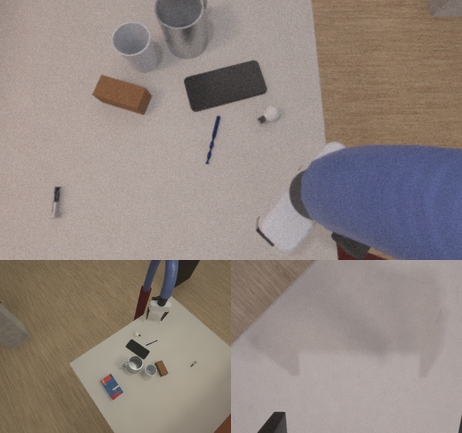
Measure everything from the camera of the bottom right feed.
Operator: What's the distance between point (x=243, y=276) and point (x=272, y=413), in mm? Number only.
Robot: 836
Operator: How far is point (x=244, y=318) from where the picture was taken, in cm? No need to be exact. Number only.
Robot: 88
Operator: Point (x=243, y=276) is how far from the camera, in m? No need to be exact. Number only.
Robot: 0.83
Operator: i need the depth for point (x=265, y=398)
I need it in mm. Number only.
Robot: 176
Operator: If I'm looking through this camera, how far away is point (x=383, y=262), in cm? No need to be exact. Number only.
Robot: 14
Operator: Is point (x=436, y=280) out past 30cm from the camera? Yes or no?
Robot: no
